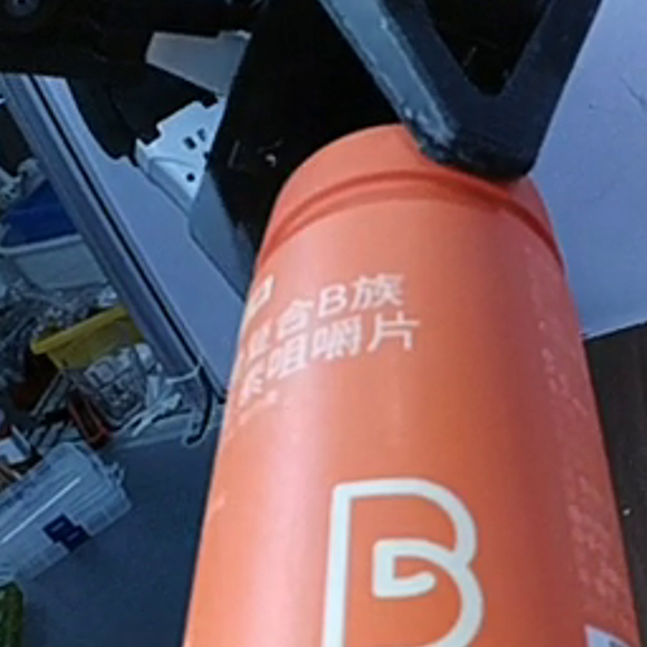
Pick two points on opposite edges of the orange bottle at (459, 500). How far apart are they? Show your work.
Real size: about 4.6 cm
Endpoints: (211, 500), (612, 500)
Size in pixels = 612 - 211 = 401 px
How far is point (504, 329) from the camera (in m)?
0.10
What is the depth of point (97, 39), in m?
0.18
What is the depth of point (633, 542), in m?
0.51
